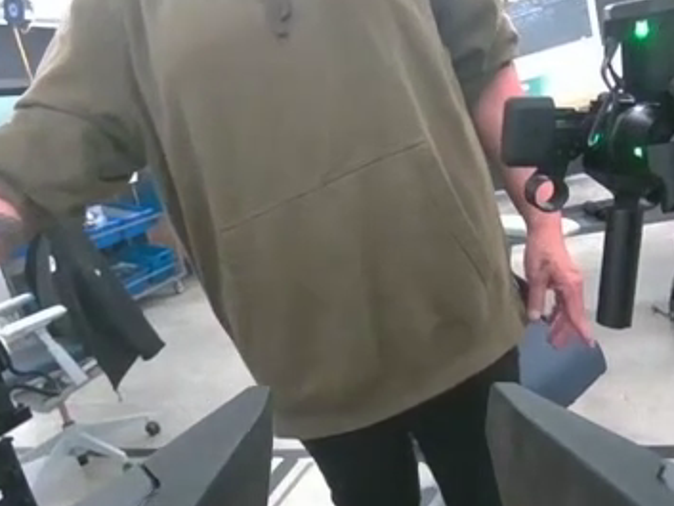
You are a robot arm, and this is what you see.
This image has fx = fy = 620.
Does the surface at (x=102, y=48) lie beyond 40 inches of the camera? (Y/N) N
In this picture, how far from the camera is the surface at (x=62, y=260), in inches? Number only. 86.7
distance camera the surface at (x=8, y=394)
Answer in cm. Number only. 79.6
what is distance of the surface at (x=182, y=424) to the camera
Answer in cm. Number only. 253.5
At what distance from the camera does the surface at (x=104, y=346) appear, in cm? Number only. 218.2
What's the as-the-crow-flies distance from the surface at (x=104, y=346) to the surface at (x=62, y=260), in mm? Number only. 343
